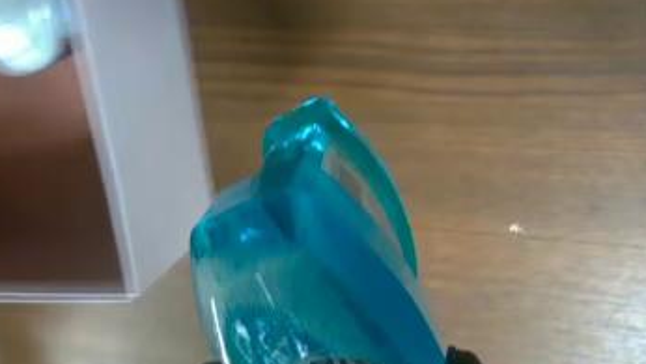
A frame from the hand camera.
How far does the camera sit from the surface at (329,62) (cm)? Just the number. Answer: 30.4
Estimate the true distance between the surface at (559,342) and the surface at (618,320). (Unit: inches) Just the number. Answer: 1.2
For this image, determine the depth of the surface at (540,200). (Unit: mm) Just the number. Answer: 301
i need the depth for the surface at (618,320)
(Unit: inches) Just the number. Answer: 12.3
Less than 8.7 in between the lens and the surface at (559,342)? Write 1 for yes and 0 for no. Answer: 0
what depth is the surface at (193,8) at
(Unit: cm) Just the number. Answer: 31.2
